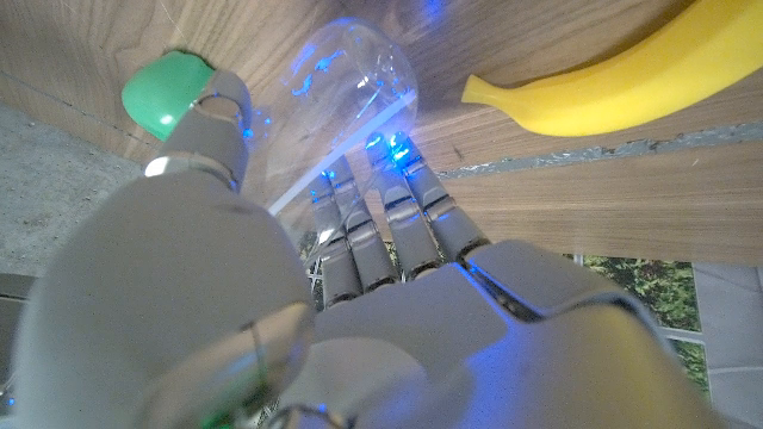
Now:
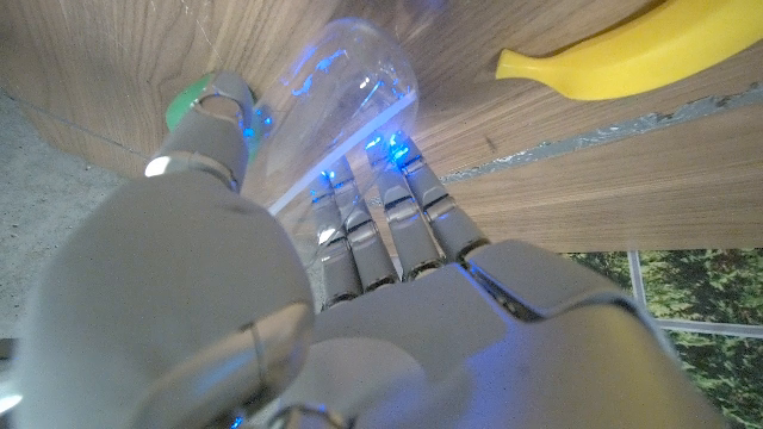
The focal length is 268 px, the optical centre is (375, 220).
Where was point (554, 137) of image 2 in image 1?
[515, 155]
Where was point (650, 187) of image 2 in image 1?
[594, 206]
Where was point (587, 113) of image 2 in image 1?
[544, 139]
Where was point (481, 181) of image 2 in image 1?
[448, 184]
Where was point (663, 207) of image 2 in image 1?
[604, 223]
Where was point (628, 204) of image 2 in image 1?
[576, 217]
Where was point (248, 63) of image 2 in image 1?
[215, 47]
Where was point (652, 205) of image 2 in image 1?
[596, 220]
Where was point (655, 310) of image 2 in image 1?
hidden
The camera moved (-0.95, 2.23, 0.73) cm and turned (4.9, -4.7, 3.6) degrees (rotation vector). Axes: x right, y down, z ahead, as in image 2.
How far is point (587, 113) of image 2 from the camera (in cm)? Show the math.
Same point in image 1: (544, 139)
Lens distortion: small, but non-square pixels can throw off triangulation
Depth ≈ 19.9 cm
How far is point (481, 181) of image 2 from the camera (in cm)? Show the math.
Same point in image 1: (448, 184)
Lens distortion: small
Corrected for the turn = (448, 184) rotated by (-4.9, 4.7, -3.6) degrees = (470, 201)
Parallax in y = 201 − 181 = 20 px
Pixels from centre = 201 − 220 = -19 px
Depth = (focal length × move down − pixels from centre × move ahead) ÷ parallax = (268 × 2.23 − (-19) × 0.73) ÷ 20 = (597.64 − (-13.87)) ÷ 20 = 611.51 ÷ 20 = 30.6 cm
